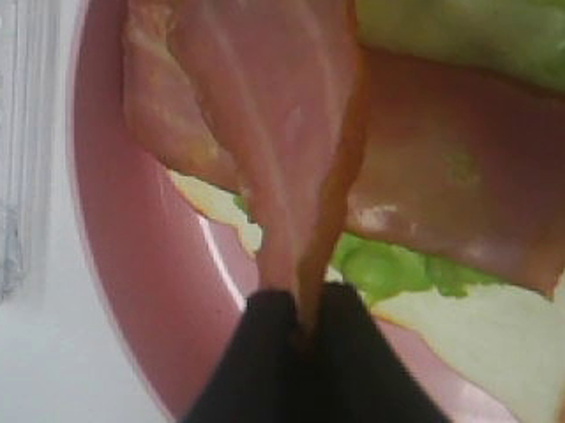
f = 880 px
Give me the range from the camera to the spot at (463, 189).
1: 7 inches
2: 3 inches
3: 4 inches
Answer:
1
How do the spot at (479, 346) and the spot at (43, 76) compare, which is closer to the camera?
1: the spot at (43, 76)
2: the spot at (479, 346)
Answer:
2
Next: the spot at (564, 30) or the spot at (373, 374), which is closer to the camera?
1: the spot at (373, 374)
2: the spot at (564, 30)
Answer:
1
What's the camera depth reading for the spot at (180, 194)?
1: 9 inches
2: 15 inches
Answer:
1
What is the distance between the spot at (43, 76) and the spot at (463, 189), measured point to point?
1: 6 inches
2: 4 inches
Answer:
1
